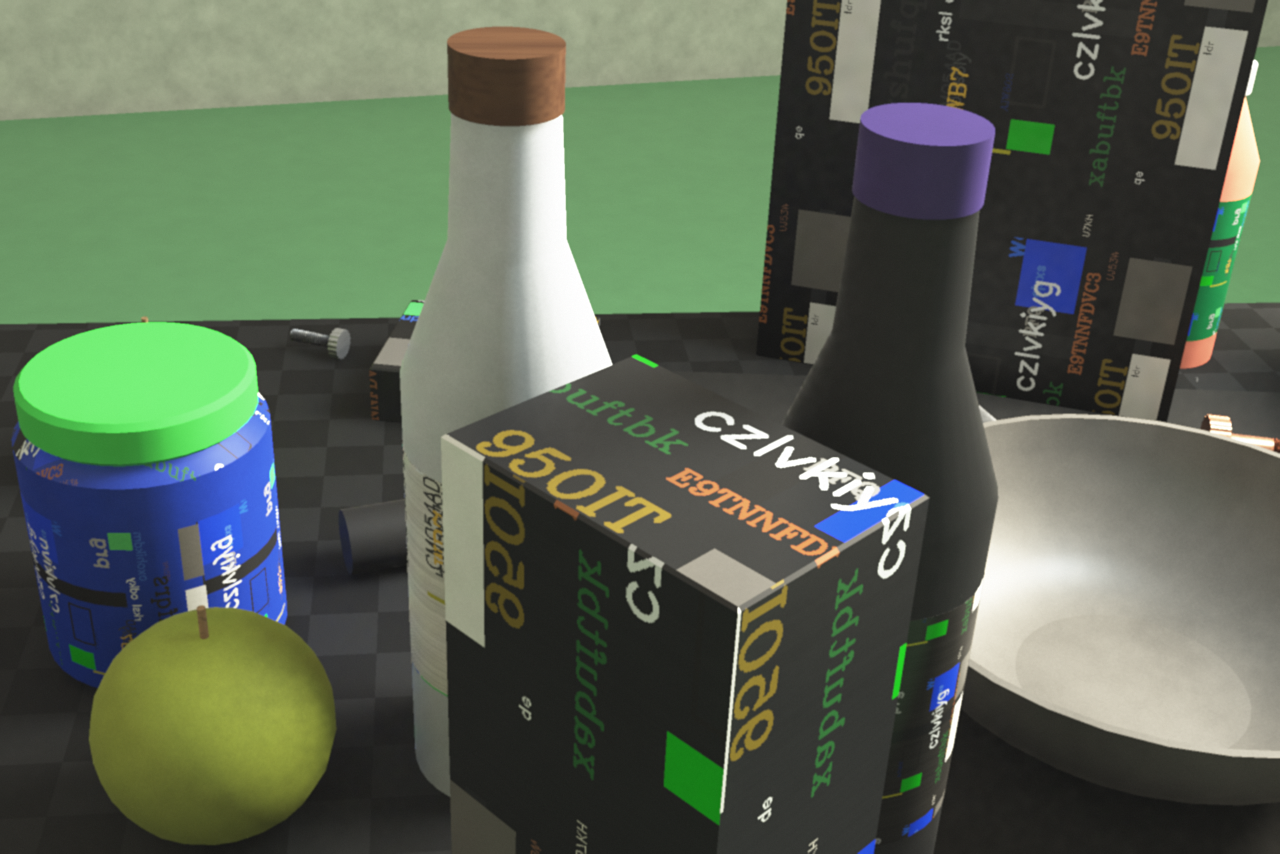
Kindly provide the distance between the jar located at column 145, row 485 and the bowl located at column 1133, row 607.
A: 35.5 centimeters
B: 21.5 centimeters
A
Determine the additional camera distance of the bowl located at column 1133, row 607 over the jar located at column 145, row 485.
A: 37.2 centimeters
B: 19.7 centimeters
C: 10.5 centimeters
D: 70.1 centimeters
C
Tell me how far it is between the bolt located at column 331, row 342 and pixel column 65, row 402.
A: 13.3 centimeters
B: 25.7 centimeters
B
Quick one: depth of pixel column 753, row 234?
A: 675.9 centimeters
B: 313.6 centimeters
C: 1456.5 centimeters
B
The bolt located at column 331, row 342 or pixel column 119, row 300, which one's closer?
A: the bolt located at column 331, row 342
B: pixel column 119, row 300
A
